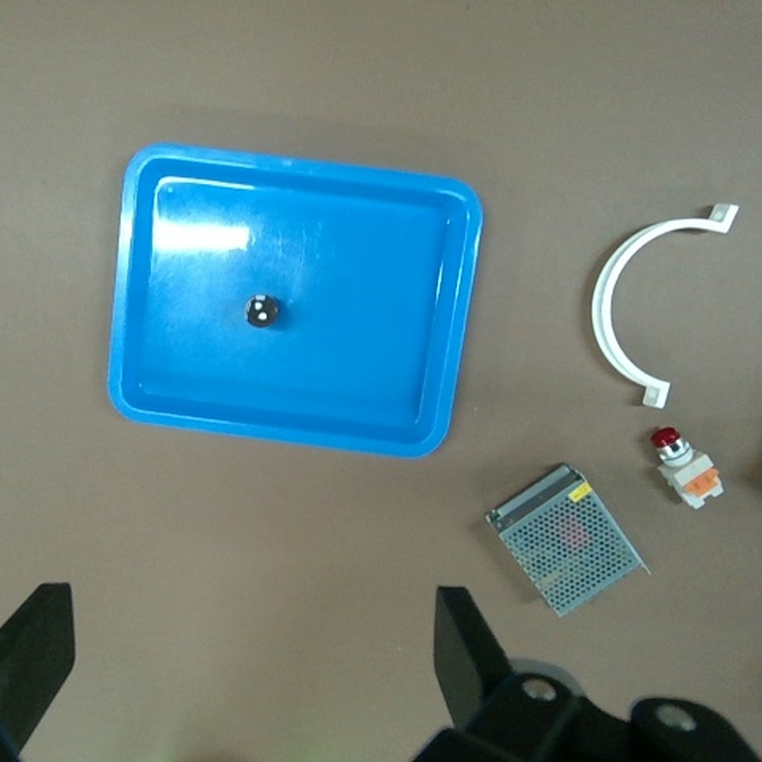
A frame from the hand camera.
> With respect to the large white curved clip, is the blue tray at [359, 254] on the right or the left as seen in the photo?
Left.
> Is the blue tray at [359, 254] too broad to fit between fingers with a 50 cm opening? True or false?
False.
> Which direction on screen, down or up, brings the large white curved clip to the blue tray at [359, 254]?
Up.
